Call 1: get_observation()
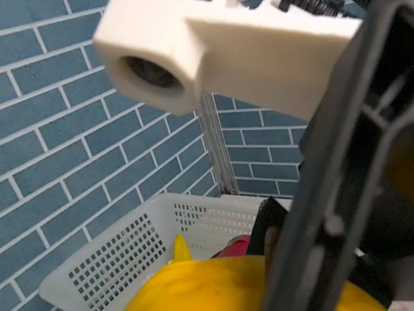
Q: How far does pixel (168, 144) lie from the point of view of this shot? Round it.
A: Roughly 32 in.
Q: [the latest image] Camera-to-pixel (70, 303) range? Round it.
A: Roughly 23 in.
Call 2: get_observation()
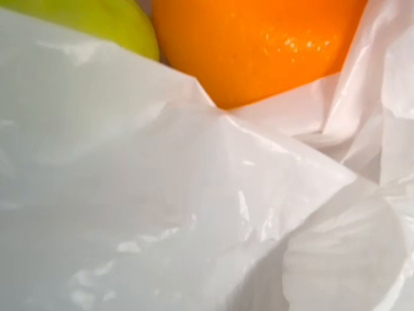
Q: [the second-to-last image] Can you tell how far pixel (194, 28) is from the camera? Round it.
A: Roughly 4 in.
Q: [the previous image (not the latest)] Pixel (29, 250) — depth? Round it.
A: Roughly 23 in.
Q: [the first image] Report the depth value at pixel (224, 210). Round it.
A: Roughly 25 in.
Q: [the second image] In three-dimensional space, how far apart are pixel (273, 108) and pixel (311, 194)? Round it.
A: Roughly 1 in.
